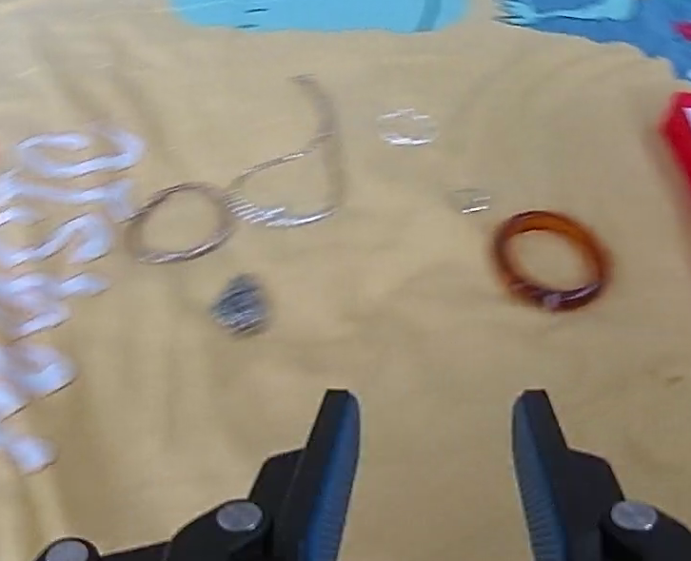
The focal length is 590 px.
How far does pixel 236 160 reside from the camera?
1.365 ft

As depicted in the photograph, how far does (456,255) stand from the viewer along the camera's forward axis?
0.356 m

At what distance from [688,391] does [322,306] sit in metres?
0.219

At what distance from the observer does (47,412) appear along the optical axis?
0.944 feet

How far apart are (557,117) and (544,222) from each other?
4.66 inches

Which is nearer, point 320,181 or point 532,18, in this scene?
point 320,181

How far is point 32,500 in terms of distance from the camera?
25.8 cm

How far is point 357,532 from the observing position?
0.255 meters

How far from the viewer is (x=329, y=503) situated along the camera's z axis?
8.8cm

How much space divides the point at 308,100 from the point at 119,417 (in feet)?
0.929

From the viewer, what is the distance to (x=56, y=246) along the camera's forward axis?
1.192 feet

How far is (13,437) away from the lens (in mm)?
276

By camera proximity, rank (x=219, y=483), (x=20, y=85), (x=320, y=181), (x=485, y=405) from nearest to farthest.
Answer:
(x=219, y=483), (x=485, y=405), (x=320, y=181), (x=20, y=85)

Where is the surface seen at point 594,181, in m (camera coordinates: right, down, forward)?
(0.179, -0.072, 0.392)

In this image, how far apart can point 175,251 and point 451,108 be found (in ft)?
0.776

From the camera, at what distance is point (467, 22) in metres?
0.522

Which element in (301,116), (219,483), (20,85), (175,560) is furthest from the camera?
(20,85)

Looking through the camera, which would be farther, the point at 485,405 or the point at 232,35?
the point at 232,35

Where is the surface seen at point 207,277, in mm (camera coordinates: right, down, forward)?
(-86, -2, 354)

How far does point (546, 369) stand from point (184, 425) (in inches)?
7.75

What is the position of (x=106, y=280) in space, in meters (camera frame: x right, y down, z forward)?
(-0.152, 0.002, 0.348)

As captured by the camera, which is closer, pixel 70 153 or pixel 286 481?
pixel 286 481

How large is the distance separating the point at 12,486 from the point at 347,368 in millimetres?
197
